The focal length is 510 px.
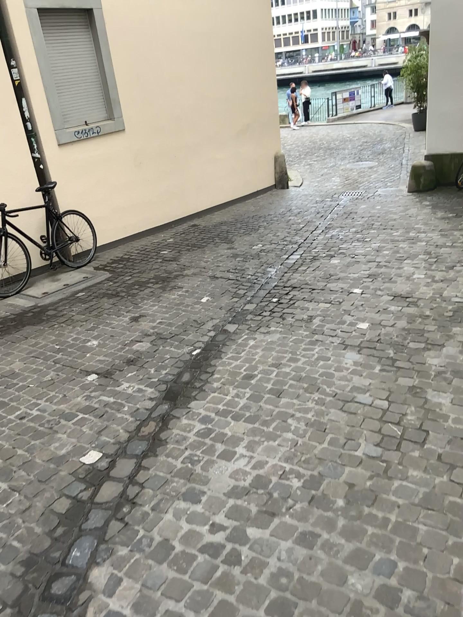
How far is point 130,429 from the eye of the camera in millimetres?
2830

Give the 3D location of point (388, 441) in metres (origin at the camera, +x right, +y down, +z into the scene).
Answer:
(0.76, 0.67, 2.49)

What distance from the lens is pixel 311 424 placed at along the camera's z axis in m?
2.69

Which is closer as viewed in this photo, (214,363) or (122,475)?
(122,475)

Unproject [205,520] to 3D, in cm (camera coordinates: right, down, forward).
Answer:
(-11, 90, 212)

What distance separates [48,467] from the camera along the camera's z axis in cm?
257

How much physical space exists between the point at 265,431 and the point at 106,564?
102cm

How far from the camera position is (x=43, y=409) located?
10.2 feet

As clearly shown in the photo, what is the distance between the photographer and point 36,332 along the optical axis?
4285mm

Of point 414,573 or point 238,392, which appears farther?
point 238,392

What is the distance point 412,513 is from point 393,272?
3.04 m

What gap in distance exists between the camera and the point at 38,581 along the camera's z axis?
1933 mm

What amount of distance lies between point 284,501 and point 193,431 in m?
0.73

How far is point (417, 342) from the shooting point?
3.44 metres

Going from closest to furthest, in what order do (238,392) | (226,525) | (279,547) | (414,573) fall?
(414,573)
(279,547)
(226,525)
(238,392)

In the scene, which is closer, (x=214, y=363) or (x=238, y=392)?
(x=238, y=392)

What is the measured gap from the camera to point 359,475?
7.50 ft

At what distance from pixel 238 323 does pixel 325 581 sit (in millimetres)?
2454

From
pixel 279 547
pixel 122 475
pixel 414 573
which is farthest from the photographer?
pixel 122 475

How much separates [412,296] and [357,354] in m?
1.10

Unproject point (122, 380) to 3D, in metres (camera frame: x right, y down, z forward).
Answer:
(-0.70, 0.52, 3.37)

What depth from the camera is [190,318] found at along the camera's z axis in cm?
430

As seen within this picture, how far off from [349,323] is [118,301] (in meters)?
2.20
